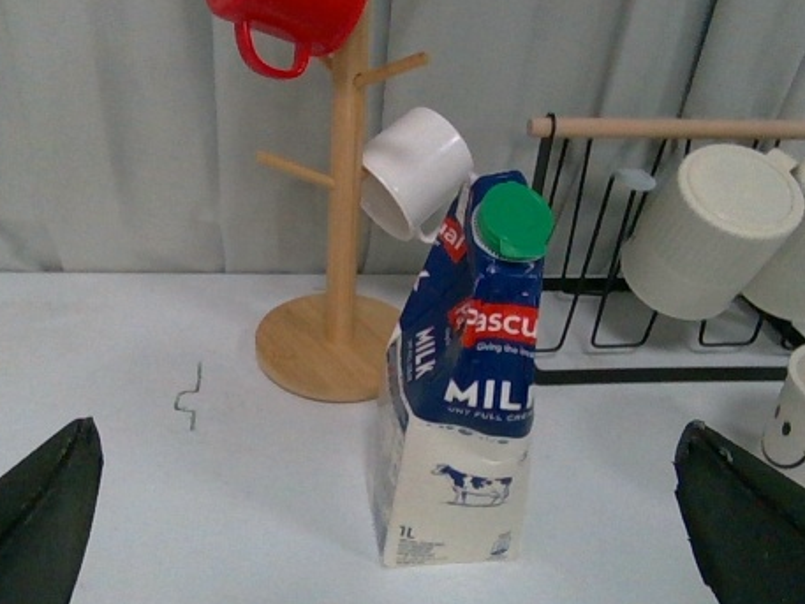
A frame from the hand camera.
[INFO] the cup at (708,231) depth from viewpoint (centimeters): 41.7
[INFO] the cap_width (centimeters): 3.0
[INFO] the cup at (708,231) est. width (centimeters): 7.4
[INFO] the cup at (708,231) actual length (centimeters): 12.6
